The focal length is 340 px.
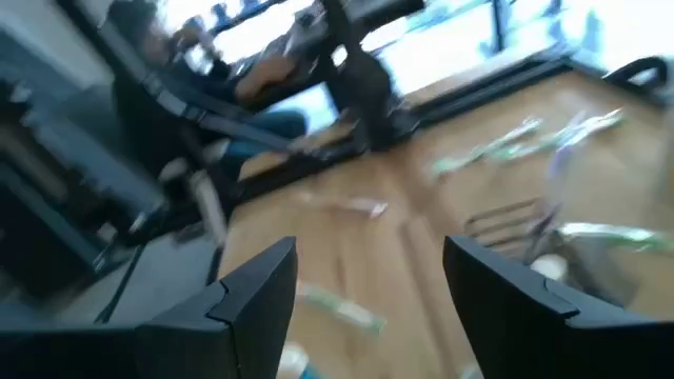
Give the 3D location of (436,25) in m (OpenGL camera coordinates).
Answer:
(0.909, 1.594, -3.317)

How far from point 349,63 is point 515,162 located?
0.32 meters

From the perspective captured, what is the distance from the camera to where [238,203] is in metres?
0.73

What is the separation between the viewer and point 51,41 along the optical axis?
8.285 feet

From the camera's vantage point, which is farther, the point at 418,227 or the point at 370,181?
the point at 370,181

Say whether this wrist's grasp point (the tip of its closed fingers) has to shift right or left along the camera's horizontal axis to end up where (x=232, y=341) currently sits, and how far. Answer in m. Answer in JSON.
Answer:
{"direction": "left", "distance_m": 0.029}

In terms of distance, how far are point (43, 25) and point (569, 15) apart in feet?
12.78

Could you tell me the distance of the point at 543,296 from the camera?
0.218ft

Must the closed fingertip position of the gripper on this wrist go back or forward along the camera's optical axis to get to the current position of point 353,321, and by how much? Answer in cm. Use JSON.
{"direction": "forward", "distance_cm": 30.7}

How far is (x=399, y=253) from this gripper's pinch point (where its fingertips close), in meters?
0.38

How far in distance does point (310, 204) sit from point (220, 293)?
569 millimetres

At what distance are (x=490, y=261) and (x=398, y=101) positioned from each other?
62.7 centimetres

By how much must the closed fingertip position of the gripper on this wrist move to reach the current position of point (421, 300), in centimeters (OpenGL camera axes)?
(8.3, -11.5, -29.7)

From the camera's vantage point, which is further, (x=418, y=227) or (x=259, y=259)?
(x=418, y=227)

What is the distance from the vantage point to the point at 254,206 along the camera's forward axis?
2.315ft

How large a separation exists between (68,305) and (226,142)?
7.979 feet

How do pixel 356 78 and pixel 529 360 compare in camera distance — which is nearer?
pixel 529 360

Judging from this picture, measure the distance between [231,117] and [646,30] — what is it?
2576 mm

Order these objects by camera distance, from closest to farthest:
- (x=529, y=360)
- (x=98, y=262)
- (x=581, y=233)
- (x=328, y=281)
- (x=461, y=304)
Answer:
(x=529, y=360) < (x=461, y=304) < (x=581, y=233) < (x=328, y=281) < (x=98, y=262)

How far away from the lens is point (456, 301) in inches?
3.83

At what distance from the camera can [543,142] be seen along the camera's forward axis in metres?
0.52

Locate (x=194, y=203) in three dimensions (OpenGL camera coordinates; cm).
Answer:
(-33.9, -3.4, -77.3)

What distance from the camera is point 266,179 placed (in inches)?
28.86

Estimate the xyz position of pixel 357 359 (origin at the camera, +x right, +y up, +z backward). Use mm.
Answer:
(16, -192, -382)

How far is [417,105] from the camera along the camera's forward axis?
0.72 metres

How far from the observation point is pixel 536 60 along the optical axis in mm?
663

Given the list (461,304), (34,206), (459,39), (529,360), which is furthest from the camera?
(459,39)
